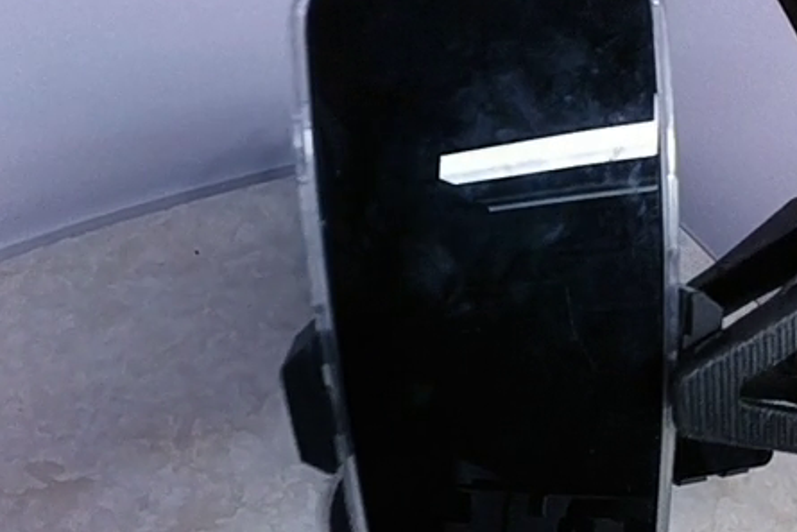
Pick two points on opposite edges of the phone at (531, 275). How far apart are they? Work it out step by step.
Actual size ~ 7.2 cm
Opposite edges: (315, 290), (675, 266)
Size in pixels = sqrt((675 - 315)**2 + (290 - 266)**2) = 361 px
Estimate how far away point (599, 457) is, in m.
0.134
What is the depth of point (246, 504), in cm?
36.0
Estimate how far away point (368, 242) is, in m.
0.115
